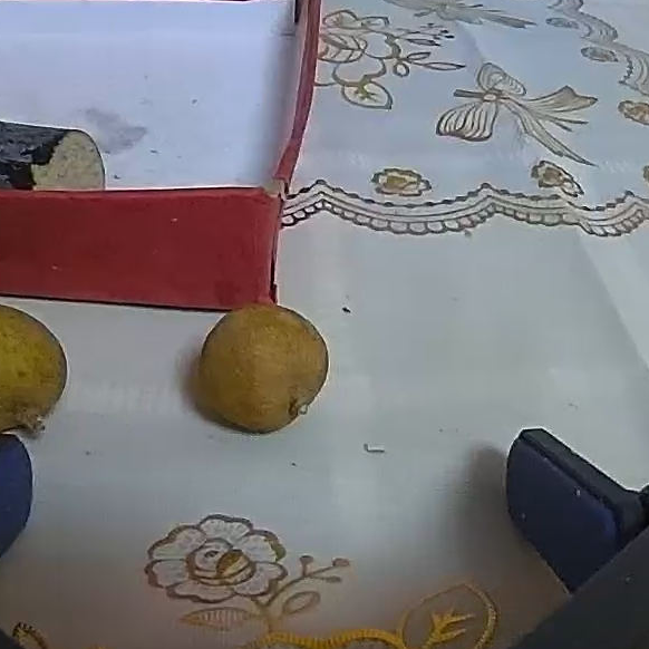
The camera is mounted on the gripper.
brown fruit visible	yes
